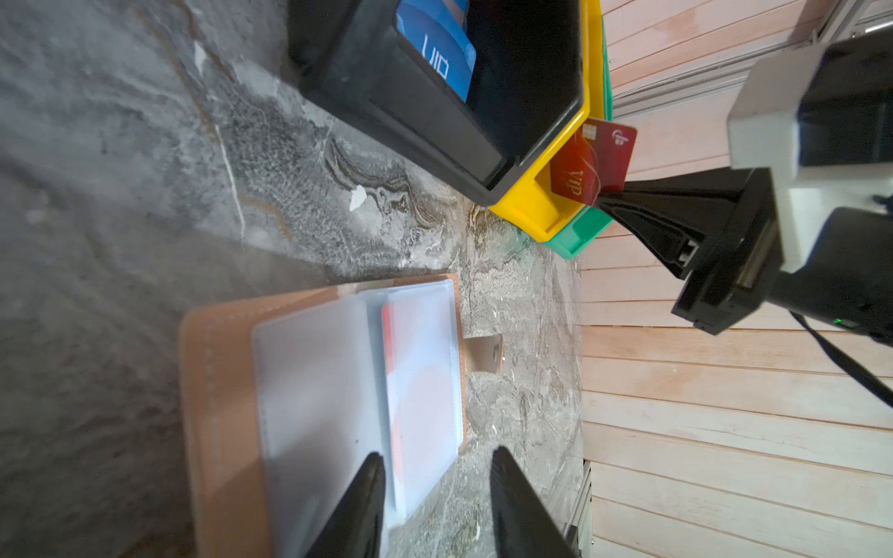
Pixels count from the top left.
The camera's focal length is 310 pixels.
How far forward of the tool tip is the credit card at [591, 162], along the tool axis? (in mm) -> Something like 163 mm.
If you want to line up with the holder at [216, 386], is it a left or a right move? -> For the holder at [216, 386], it's left.
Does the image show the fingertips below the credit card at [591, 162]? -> Yes.
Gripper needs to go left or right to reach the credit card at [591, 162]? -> Looks like right.
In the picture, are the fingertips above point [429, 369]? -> No.
